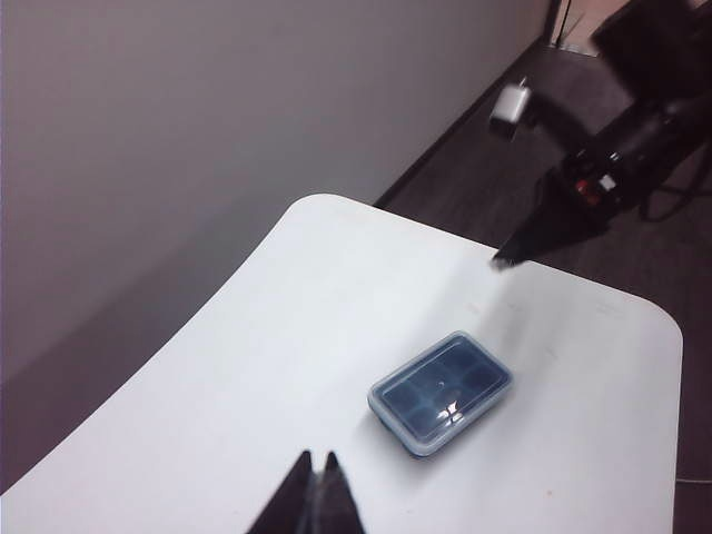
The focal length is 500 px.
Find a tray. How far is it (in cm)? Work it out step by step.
Position in the image: (442, 392)
Edges: (415, 360), (468, 425)
Size in pixels = √((468 - 415)² + (425 - 360)²) = 84 px
Real size ≈ 6.8 cm
Distance = focal length · real size / size in pixels = 500 · 6.8 / 84 = 40.5 cm
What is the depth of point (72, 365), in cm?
82.6
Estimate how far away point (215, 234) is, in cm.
102.6
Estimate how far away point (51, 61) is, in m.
0.609
